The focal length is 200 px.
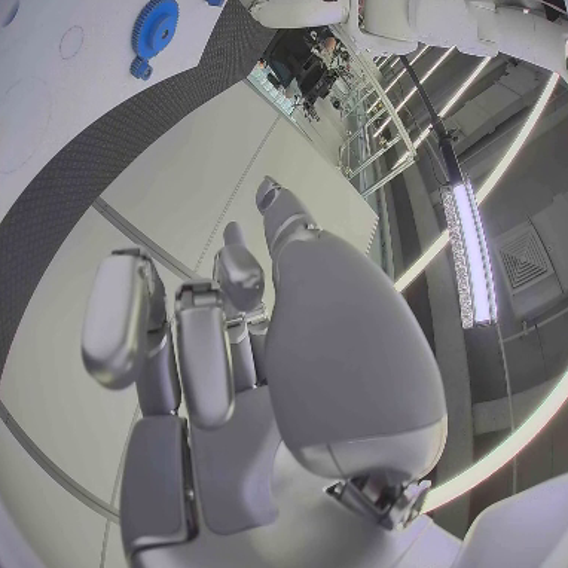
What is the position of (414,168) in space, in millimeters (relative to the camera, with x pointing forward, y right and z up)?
(2767, 2222, 1550)

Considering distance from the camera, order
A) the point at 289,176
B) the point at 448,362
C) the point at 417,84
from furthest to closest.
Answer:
the point at 448,362, the point at 289,176, the point at 417,84

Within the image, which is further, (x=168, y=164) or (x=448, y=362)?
(x=448, y=362)

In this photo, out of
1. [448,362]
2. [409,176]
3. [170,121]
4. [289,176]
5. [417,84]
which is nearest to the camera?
[170,121]

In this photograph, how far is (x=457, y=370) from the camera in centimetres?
160.7

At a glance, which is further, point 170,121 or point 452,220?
point 452,220

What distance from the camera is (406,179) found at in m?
2.924

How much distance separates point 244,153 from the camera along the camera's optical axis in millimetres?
1151

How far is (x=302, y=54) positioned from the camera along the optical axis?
1.321 meters

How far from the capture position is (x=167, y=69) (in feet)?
0.649

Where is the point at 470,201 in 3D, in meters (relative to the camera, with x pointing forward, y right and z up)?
(0.437, 0.578, 0.194)

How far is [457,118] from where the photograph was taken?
8.087 ft

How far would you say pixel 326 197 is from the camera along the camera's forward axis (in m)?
1.330

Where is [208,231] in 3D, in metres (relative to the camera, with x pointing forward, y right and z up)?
(1.143, -0.451, 0.247)

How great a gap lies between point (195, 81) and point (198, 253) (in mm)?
915

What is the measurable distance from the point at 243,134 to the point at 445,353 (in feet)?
8.520

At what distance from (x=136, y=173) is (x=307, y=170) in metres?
1.064

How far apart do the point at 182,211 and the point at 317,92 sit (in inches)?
67.21

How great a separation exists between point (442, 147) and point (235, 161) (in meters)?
1.092

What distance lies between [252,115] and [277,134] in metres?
0.198

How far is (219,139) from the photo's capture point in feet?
3.477

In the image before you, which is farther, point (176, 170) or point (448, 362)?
point (448, 362)

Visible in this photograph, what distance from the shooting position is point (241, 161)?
1154 millimetres
